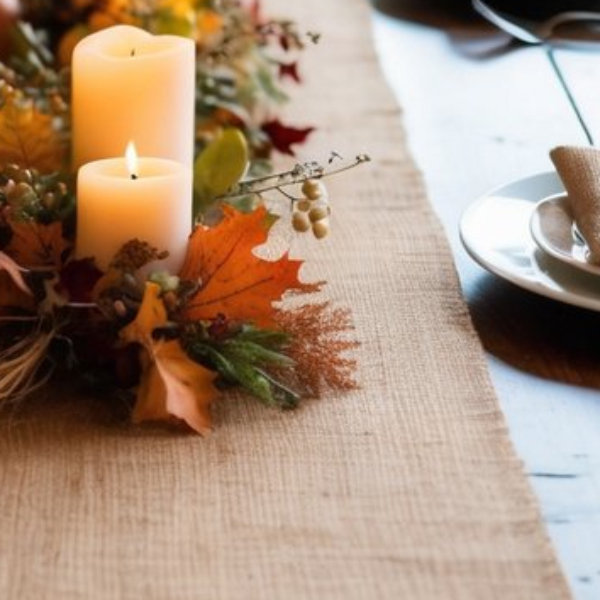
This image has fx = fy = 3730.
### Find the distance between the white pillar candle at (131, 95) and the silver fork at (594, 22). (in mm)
Roughly 654 millimetres in a straight line.

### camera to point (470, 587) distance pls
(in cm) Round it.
The depth is 216 centimetres.

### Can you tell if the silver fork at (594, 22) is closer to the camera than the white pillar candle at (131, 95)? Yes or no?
no

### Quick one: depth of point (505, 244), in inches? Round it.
About 97 inches from the camera.

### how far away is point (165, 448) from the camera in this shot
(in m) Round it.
Depth: 2.28 metres.

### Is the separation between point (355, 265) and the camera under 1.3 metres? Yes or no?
no

